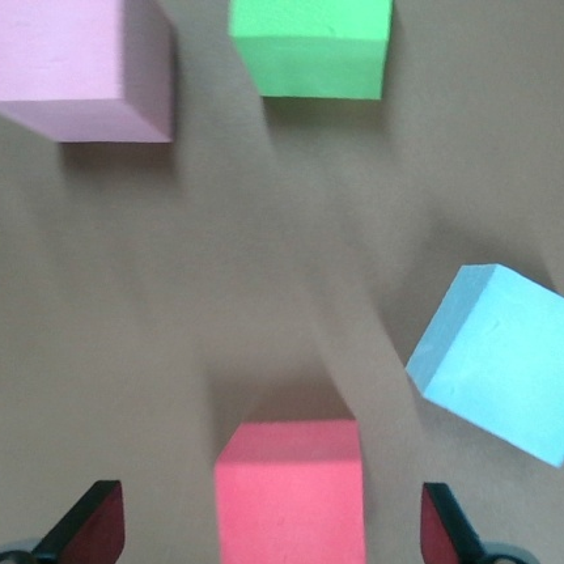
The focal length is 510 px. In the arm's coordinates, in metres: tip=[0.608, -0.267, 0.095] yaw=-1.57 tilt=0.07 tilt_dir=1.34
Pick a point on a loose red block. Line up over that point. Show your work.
Loose red block: pixel (288, 507)
Spot straight below the gripper: (286, 463)
Offset right in the picture ≈ 0.001 m
Offset up in the picture ≈ -0.017 m
Picture right, in the arm's axes = (cos(yaw), sin(yaw)) = (cos(-1.57), sin(-1.57)) = (0.001, -1.000)
Picture up, in the arm's axes = (-sin(yaw), cos(yaw)) = (1.000, 0.001)
Move = offset right · picture right + offset up · picture up = 0.001 · (0.001, -1.000) + (-0.017) · (1.000, 0.001) = (-0.017, -0.001) m
New position = tip + move = (0.608, -0.267) + (-0.017, -0.001) = (0.591, -0.268) m
Length of the move = √((-0.017)² + (-0.001)²) = 0.017 m
Lined up already (within 0.02 m)? 0.017 < 0.02, so yes
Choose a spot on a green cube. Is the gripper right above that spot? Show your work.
Green cube: pixel (310, 46)
Spot straight below the gripper: (286, 463)
Offset right in the picture ≈ 0.013 m
Offset up in the picture ≈ 0.166 m
Picture right, in the arm's axes = (cos(yaw), sin(yaw)) = (cos(-1.57), sin(-1.57)) = (0.001, -1.000)
Picture up, in the arm's axes = (-sin(yaw), cos(yaw)) = (1.000, 0.001)
Move = offset right · picture right + offset up · picture up = 0.013 · (0.001, -1.000) + 0.166 · (1.000, 0.001) = (0.166, -0.013) m
New position = tip + move = (0.608, -0.267) + (0.166, -0.013) = (0.774, -0.280) m
Length of the move = √(0.166² + (-0.013)²) = 0.167 m
Lined up (within 0.02 m)? 0.167 ≥ 0.02, so no
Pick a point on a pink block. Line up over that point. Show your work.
Pink block: pixel (72, 64)
Spot straight below the gripper: (286, 463)
Offset right in the picture ≈ -0.082 m
Offset up in the picture ≈ 0.163 m
Picture right, in the arm's axes = (cos(yaw), sin(yaw)) = (cos(-1.57), sin(-1.57)) = (0.001, -1.000)
Picture up, in the arm's axes = (-sin(yaw), cos(yaw)) = (1.000, 0.001)
Move = offset right · picture right + offset up · picture up = -0.082 · (0.001, -1.000) + 0.163 · (1.000, 0.001) = (0.163, 0.082) m
New position = tip + move = (0.608, -0.267) + (0.163, 0.082) = (0.771, -0.185) m
Length of the move = √(0.163² + 0.082²) = 0.182 m
Lined up already (within 0.02 m)? 0.182 ≥ 0.02, so no
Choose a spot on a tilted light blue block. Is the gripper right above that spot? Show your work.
Tilted light blue block: pixel (521, 360)
Spot straight below the gripper: (286, 463)
Offset right in the picture ≈ 0.092 m
Offset up in the picture ≈ 0.043 m
Picture right, in the arm's axes = (cos(yaw), sin(yaw)) = (cos(-1.57), sin(-1.57)) = (0.001, -1.000)
Picture up, in the arm's axes = (-sin(yaw), cos(yaw)) = (1.000, 0.001)
Move = offset right · picture right + offset up · picture up = 0.092 · (0.001, -1.000) + 0.043 · (1.000, 0.001) = (0.043, -0.092) m
New position = tip + move = (0.608, -0.267) + (0.043, -0.092) = (0.651, -0.359) m
Length of the move = √(0.043² + (-0.092)²) = 0.102 m
Lined up (within 0.02 m)? 0.102 ≥ 0.02, so no
